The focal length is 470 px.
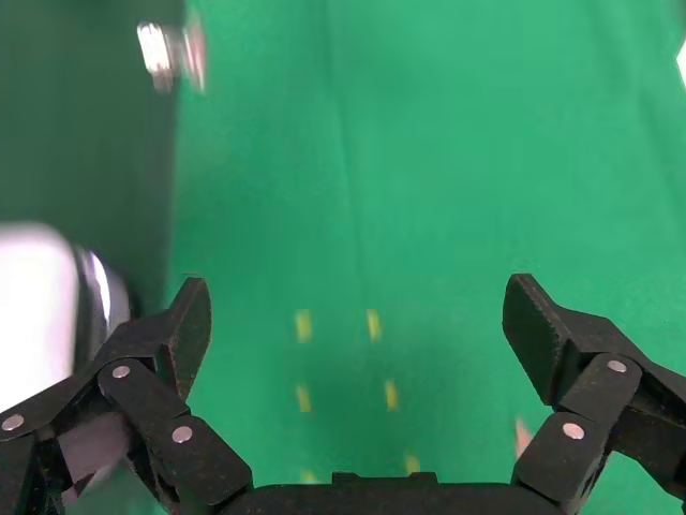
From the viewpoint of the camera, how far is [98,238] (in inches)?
16.85

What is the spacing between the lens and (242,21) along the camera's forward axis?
1.643 feet

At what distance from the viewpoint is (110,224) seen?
0.432 metres

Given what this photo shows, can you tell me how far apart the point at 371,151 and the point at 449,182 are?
0.080m

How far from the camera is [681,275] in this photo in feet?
1.369

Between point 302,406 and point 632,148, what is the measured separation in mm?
392

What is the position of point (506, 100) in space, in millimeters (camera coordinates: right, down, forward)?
(164, -158, 475)

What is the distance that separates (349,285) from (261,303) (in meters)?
0.080

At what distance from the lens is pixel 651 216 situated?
43.4 cm

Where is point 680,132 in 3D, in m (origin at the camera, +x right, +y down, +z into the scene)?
(0.326, -0.121, 0.460)

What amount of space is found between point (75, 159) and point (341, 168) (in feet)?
0.865

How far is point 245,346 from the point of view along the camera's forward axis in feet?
1.305

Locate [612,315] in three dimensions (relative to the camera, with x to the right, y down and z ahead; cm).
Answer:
(23.1, 5.0, 40.6)

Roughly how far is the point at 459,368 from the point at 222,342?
20.2 centimetres

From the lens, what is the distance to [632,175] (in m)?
0.447

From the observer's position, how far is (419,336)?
40.0 centimetres

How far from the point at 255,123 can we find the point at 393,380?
0.278 metres

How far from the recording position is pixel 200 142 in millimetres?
458
